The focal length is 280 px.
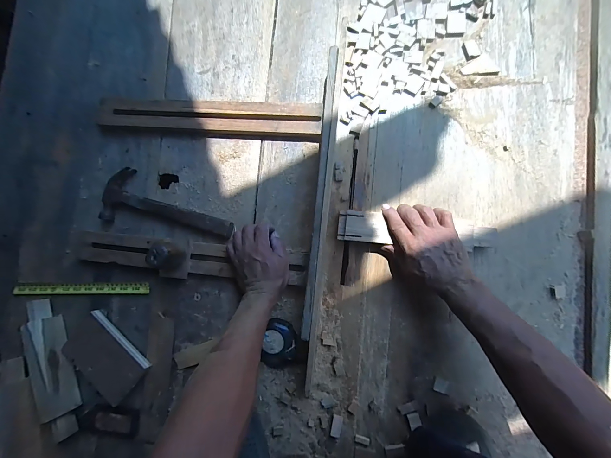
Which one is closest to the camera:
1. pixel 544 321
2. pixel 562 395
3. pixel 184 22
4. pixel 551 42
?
pixel 562 395

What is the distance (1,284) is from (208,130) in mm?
560

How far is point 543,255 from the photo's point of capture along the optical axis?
1.495 feet

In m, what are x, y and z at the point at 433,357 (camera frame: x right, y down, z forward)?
(0.213, 0.213, 0.460)

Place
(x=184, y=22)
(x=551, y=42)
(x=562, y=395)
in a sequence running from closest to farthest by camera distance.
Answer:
1. (x=562, y=395)
2. (x=551, y=42)
3. (x=184, y=22)

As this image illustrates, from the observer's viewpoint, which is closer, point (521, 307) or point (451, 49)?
point (521, 307)

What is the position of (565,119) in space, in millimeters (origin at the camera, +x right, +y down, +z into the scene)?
(446, -187, 475)

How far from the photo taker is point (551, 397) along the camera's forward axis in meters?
0.291

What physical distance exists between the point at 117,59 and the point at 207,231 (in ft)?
1.405

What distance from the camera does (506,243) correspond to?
46.3 cm

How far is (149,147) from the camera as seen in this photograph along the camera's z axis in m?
0.564

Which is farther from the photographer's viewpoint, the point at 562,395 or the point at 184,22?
the point at 184,22

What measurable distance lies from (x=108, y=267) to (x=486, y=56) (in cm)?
81.1

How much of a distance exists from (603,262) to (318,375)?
1.644 ft

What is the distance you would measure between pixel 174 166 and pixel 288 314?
1.204 feet

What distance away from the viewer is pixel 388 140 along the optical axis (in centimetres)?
50.7

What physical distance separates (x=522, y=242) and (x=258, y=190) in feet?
1.529

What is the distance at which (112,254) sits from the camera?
52.9cm

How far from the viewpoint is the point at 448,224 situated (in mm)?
428

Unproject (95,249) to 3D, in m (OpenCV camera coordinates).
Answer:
(-0.408, 0.040, 0.537)

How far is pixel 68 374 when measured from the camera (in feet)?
1.705

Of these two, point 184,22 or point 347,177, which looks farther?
point 184,22

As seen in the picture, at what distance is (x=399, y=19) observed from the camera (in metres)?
0.520
